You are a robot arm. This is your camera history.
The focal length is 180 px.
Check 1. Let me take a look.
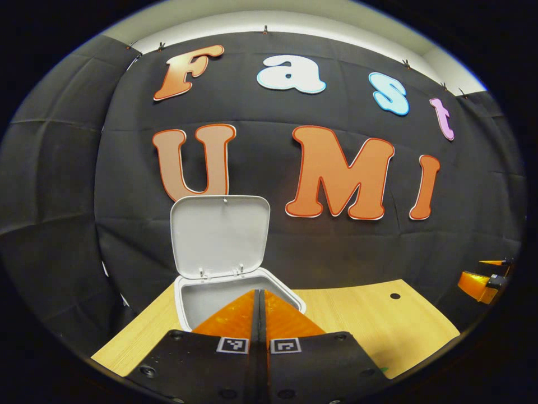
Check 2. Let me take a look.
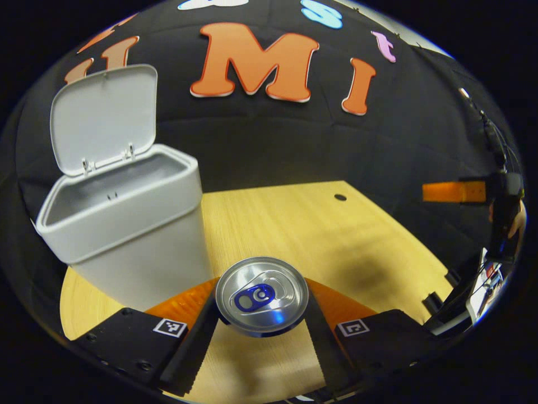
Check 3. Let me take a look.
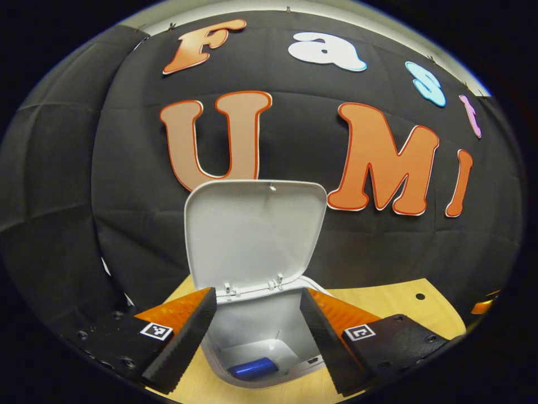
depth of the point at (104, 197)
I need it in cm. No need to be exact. Close to 42 cm.
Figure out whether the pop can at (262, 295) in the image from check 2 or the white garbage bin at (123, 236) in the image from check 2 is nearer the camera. The pop can.
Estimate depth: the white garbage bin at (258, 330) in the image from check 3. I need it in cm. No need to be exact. Looks like 35 cm.
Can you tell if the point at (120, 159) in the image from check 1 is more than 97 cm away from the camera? No.
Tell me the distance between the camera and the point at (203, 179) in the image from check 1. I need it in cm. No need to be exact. I'd estimate 57 cm.
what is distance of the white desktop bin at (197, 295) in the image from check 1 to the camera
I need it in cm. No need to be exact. Depth: 36 cm.
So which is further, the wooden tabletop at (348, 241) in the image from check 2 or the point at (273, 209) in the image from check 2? the point at (273, 209) in the image from check 2
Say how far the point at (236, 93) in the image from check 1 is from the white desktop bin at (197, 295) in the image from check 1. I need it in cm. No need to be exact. 69 cm or so.
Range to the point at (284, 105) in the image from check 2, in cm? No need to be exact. 50 cm or so.
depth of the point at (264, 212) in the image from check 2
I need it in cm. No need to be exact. Approximately 62 cm.
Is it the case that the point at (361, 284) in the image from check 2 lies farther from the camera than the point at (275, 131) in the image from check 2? No.
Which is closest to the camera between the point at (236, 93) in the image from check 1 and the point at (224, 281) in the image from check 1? The point at (224, 281) in the image from check 1 is nearer.
